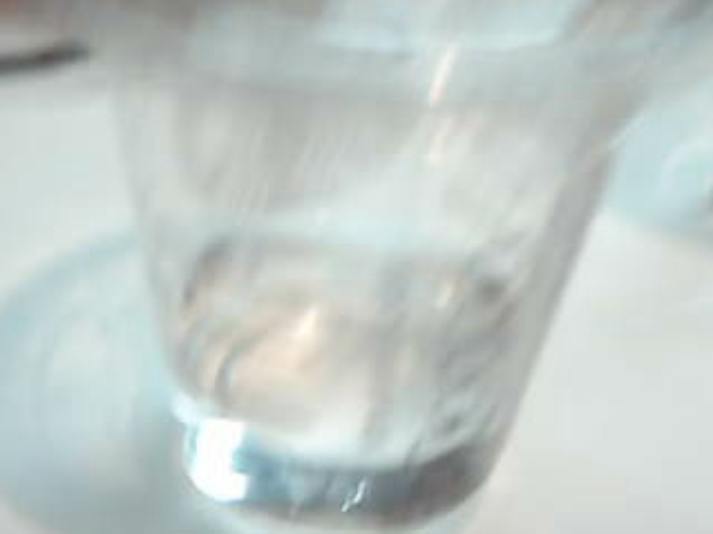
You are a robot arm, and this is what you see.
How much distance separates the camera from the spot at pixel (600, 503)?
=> 20.1 cm
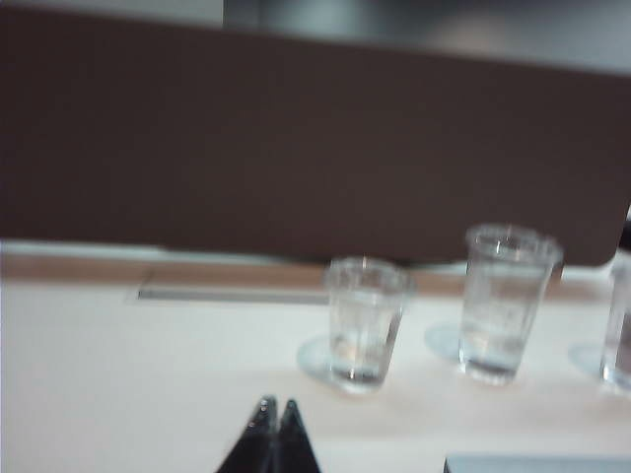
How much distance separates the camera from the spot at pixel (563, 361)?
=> 55.7 cm
